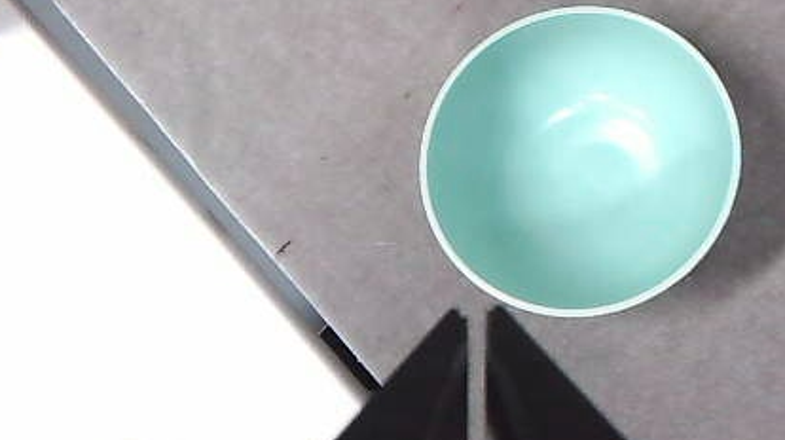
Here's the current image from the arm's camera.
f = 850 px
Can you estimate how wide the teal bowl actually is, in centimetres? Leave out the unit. 12
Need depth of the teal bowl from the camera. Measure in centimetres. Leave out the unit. 37
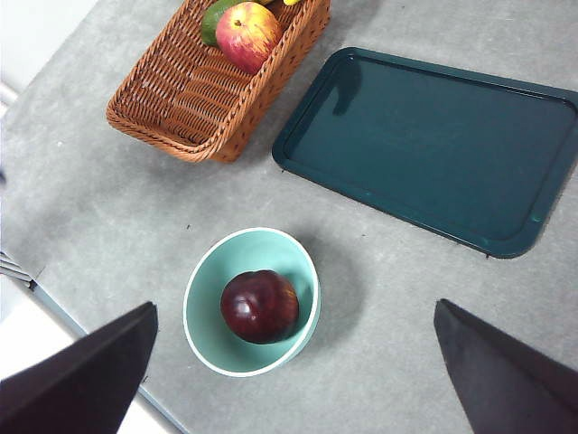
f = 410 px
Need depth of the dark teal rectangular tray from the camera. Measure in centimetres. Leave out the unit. 37
